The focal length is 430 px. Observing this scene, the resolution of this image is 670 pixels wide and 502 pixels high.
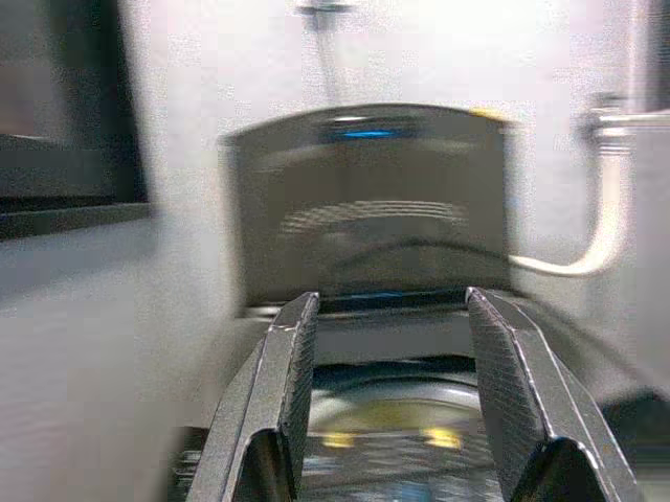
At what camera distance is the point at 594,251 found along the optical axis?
2.619ft

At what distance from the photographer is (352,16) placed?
716 mm

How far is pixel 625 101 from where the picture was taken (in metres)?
0.771

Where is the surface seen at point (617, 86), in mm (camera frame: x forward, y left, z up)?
(777, -510, 307)

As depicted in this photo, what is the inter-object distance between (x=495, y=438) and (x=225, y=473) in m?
0.054

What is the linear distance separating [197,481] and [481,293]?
0.077 m

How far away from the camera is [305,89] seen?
73.0cm

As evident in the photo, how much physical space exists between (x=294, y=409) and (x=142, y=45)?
2.618 feet

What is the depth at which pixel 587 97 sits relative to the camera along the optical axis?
0.777 meters

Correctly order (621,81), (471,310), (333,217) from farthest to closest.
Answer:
(621,81) → (333,217) → (471,310)

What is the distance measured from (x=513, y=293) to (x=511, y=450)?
23.44 inches

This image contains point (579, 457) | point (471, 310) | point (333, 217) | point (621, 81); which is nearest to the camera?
point (579, 457)

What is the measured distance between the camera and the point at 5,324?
39.7 centimetres

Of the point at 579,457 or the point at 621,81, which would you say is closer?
the point at 579,457

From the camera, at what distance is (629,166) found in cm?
77.9

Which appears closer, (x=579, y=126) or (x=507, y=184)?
(x=507, y=184)

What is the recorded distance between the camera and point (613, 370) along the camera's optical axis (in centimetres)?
42.6

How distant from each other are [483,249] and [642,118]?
43.1 centimetres

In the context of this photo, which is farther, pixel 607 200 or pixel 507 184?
pixel 607 200

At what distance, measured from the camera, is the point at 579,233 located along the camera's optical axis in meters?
0.793

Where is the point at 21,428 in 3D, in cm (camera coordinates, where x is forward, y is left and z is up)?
(40.4, 30.3, -16.7)

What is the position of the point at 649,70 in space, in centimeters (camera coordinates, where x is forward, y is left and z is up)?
(74.6, -54.6, 32.2)
